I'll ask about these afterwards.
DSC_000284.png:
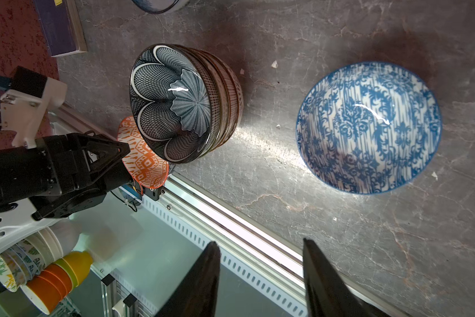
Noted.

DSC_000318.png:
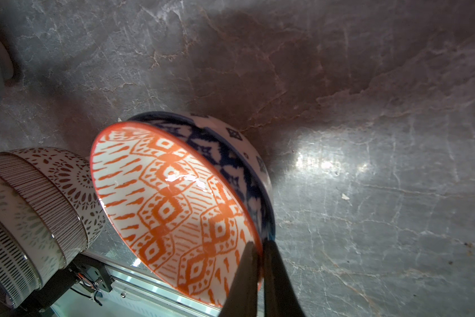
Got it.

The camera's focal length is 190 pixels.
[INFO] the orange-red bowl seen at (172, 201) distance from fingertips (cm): 9
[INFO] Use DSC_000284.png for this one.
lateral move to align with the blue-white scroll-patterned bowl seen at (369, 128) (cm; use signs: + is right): 12
